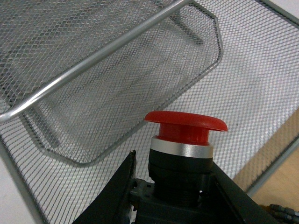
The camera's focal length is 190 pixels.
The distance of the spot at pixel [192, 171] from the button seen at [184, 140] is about 1.3 centimetres.
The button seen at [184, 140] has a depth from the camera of 7.9 centimetres.
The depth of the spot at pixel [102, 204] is 6.6 centimetres.
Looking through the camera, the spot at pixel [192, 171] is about 7.5 centimetres away.
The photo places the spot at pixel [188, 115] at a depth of 7.7 centimetres.
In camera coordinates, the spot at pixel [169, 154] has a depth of 7.7 centimetres.
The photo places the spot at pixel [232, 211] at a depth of 6.6 centimetres.
